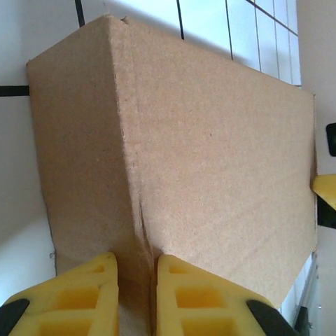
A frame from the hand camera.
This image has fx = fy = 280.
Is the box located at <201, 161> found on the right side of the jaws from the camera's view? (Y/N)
Y
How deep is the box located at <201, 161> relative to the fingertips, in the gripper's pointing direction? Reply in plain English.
The approach-axis offset between the TCP and the box located at <201, 161> is 1.5 inches.
